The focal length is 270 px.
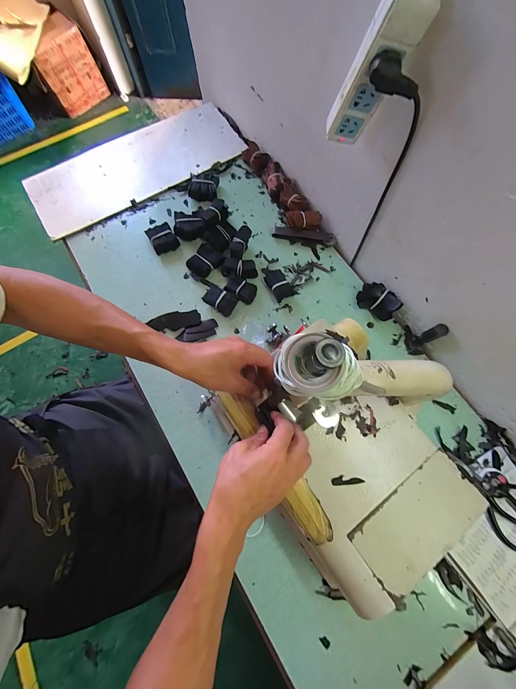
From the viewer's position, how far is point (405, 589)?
0.33 m

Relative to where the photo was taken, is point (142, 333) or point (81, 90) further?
point (81, 90)

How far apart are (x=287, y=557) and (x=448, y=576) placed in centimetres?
26.6

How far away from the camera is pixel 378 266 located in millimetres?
572

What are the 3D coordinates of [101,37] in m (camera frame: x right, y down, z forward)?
(-0.872, -1.699, 1.492)

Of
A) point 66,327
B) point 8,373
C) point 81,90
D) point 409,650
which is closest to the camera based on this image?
point 66,327

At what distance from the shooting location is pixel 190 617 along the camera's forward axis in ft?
0.77

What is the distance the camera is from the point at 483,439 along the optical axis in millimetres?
521

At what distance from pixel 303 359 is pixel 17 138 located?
2522 millimetres

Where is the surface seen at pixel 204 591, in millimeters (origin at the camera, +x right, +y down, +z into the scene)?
(-48, 219, 240)

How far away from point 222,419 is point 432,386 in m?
0.35

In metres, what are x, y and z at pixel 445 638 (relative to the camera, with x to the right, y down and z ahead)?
(0.291, 0.456, 0.421)

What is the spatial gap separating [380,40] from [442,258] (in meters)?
0.29

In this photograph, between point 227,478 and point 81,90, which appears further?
point 81,90

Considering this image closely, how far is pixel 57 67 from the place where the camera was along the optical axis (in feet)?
5.05

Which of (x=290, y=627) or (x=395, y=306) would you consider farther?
(x=395, y=306)

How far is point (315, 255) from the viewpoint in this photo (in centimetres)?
64.0

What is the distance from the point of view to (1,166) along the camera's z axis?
163.8cm

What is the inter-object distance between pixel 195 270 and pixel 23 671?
1.54 meters

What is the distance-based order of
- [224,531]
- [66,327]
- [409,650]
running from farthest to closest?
[409,650], [66,327], [224,531]

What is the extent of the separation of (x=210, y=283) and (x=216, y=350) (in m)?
0.31

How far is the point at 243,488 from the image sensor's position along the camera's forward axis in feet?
0.91

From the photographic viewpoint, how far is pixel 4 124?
1627 millimetres
